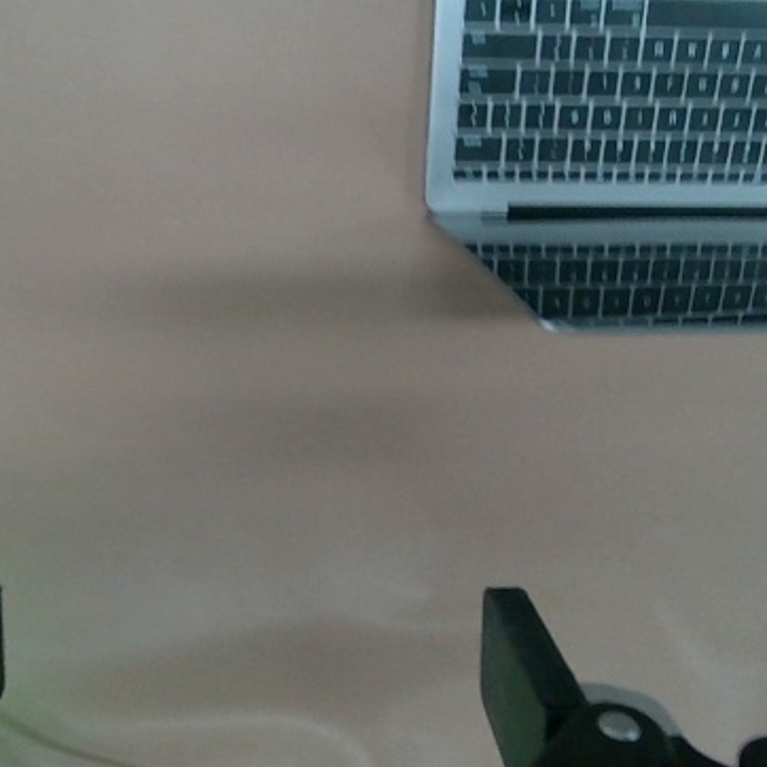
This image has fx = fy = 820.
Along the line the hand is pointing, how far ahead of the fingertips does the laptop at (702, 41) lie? Approximately 29.6 cm.
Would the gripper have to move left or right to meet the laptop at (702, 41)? Confirmed: right.
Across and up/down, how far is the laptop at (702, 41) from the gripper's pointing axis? It's 23.0 cm to the right and 17.4 cm up.
